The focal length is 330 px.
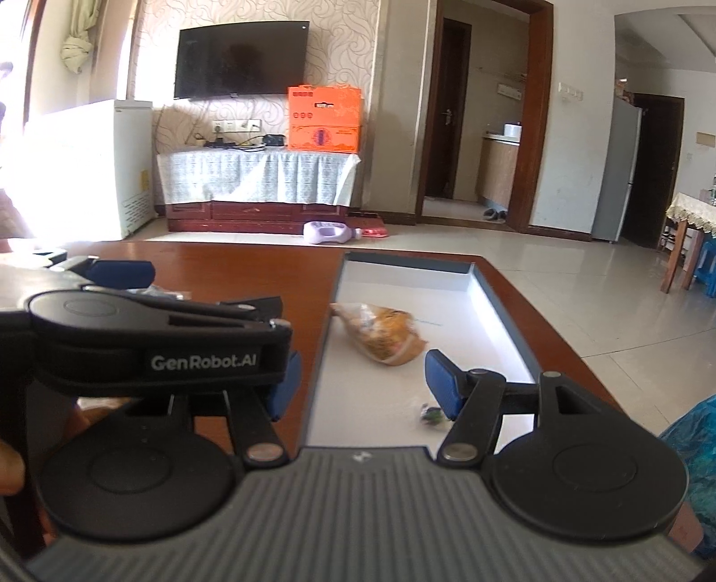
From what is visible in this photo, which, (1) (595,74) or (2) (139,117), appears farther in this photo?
(1) (595,74)

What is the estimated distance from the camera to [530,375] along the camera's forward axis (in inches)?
9.25

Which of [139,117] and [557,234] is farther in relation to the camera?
[557,234]

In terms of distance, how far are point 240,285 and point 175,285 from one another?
3.46 inches

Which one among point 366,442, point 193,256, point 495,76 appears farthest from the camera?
point 495,76

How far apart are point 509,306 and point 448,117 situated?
3.498 metres

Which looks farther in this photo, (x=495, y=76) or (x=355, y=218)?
(x=495, y=76)

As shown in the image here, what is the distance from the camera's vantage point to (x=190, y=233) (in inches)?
74.34

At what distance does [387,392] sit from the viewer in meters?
0.250

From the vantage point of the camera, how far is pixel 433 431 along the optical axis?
214 mm

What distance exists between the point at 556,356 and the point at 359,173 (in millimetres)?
2099

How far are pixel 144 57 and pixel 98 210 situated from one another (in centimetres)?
123.6

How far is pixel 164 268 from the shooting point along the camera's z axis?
0.412 m

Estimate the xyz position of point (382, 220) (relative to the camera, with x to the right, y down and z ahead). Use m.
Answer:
(0.142, -0.401, 2.376)

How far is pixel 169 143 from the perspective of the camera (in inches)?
78.86

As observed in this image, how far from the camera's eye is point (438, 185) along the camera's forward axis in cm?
360.0

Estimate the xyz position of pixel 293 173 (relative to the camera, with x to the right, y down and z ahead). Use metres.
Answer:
(-0.391, -0.575, 1.796)

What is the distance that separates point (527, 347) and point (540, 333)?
120mm

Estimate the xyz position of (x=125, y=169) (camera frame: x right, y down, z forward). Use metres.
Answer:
(-1.464, -0.657, 1.585)

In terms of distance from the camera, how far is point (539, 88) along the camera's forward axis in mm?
2116

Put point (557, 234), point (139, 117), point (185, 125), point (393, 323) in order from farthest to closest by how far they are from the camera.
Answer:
point (557, 234)
point (185, 125)
point (139, 117)
point (393, 323)

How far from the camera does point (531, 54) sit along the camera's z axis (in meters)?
2.106

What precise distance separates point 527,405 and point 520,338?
8.04 inches
